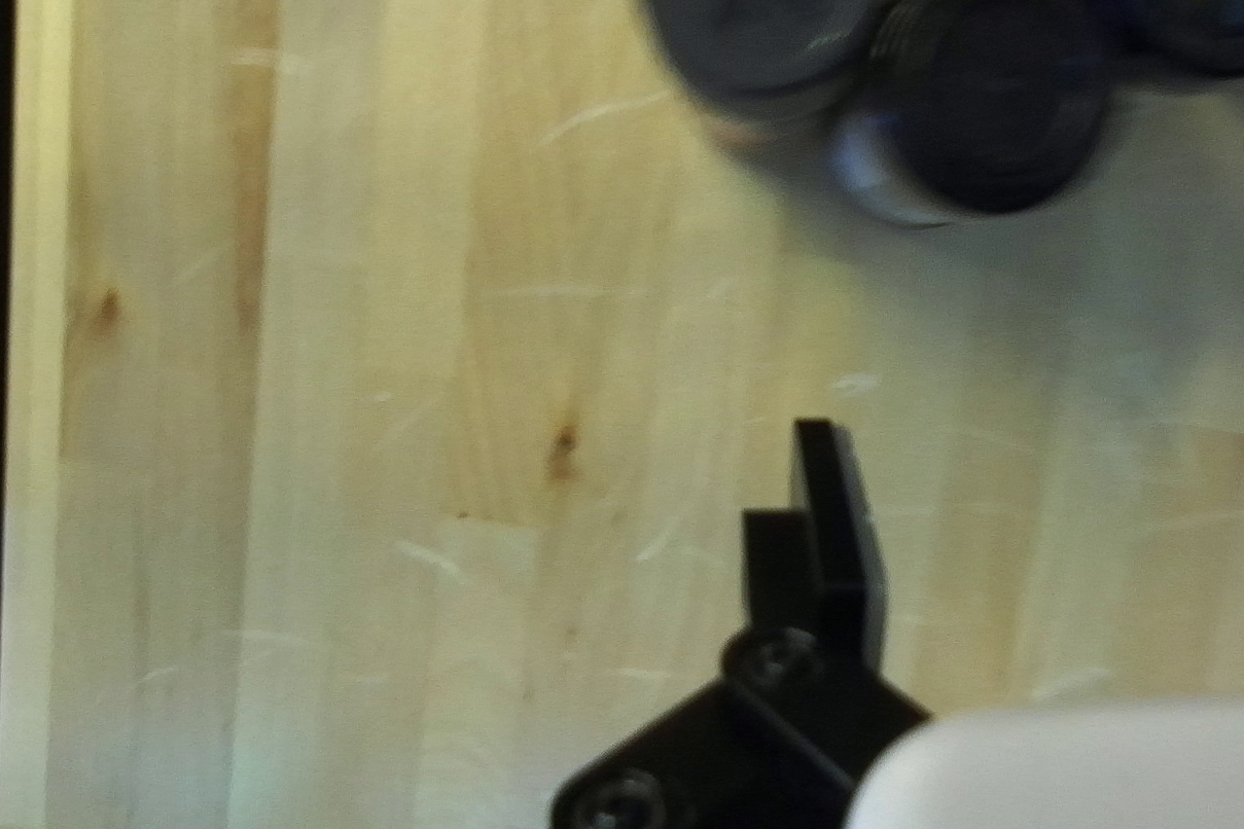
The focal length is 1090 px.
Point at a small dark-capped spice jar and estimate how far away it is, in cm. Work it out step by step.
Location: (965, 139)
Endpoints: (870, 55), (1092, 151)
Span in pixels = sqrt((1092 - 870)**2 + (151 - 55)**2) = 242 px
Real span ~ 4.2 cm
Distance = focal length * real span / span in pixels = 1090 * 4.2 / 242 = 18.9 cm
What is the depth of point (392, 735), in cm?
32.5
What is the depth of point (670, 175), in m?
0.296
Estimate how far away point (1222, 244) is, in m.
0.296
